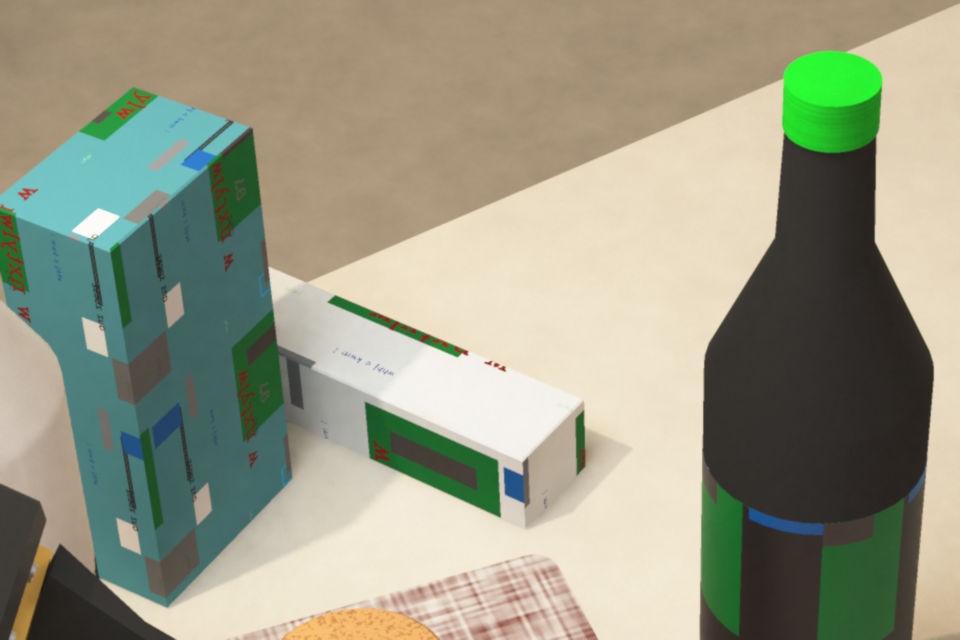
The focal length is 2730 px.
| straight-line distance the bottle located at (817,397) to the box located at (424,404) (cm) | 28.3 |
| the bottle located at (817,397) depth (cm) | 87.3 |
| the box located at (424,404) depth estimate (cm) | 112.3 |
